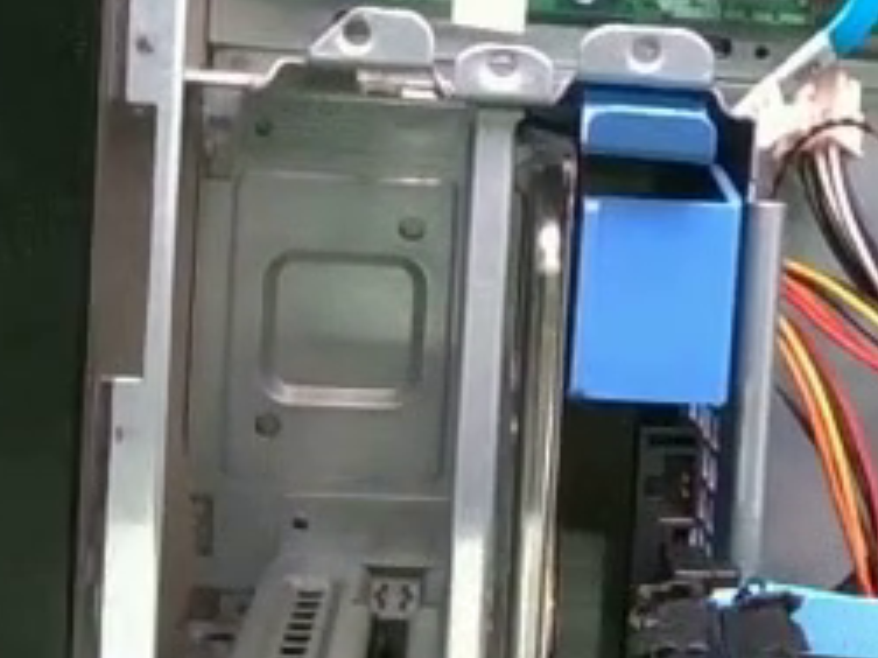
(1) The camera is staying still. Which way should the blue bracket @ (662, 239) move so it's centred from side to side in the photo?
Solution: left
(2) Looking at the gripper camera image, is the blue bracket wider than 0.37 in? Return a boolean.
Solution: true
